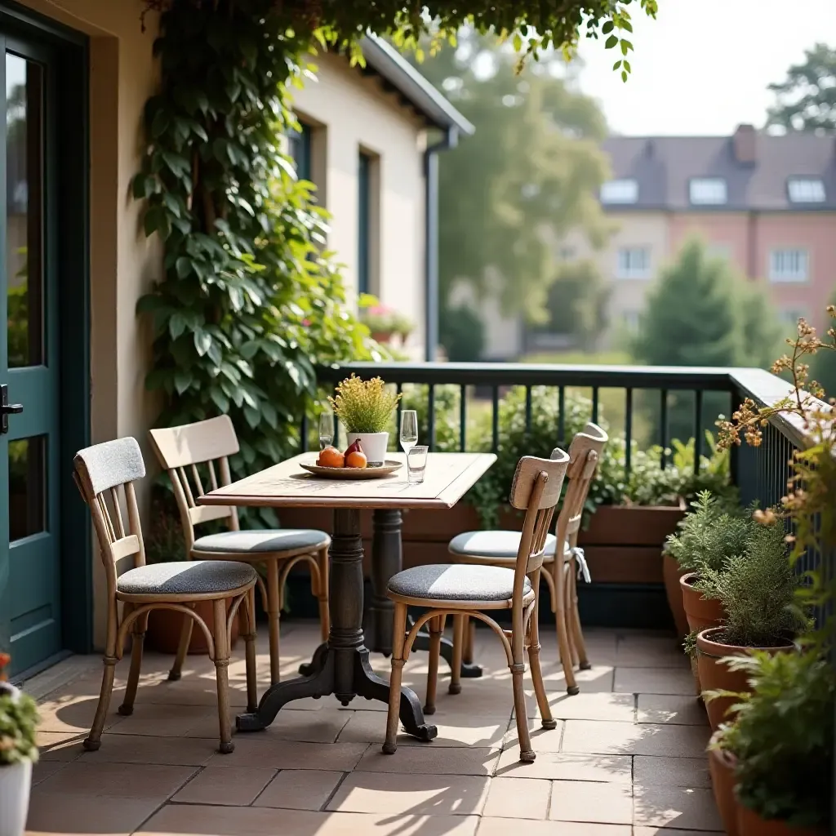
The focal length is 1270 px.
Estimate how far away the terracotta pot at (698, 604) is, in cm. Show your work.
Opposite edges: (693, 572), (707, 629)
True size ~ 17.6 cm
Apparent size = sqrt((707 - 693)**2 + (629 - 572)**2) = 59 px
Depth = focal length * true size / apparent size = 1270 * 17.6 / 59 = 378.8 cm
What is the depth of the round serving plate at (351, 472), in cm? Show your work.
Opposite edges: (302, 468), (402, 465)
True size ~ 31.7 cm
Apparent size = sqrt((402 - 302)**2 + (468 - 465)**2) = 100 px
Depth = focal length * true size / apparent size = 1270 * 31.7 / 100 = 402.6 cm
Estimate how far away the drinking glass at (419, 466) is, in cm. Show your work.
Opposite edges: (417, 445), (415, 483)
True size ~ 11.7 cm
Apparent size = sqrt((417 - 415)**2 + (483 - 445)**2) = 38 px
Depth = focal length * true size / apparent size = 1270 * 11.7 / 38 = 391.0 cm
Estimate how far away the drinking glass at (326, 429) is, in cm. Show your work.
Opposite edges: (325, 411), (325, 449)
True size ~ 12.2 cm
Apparent size = 449 - 411 = 38 px
Depth = focal length * true size / apparent size = 1270 * 12.2 / 38 = 407.7 cm
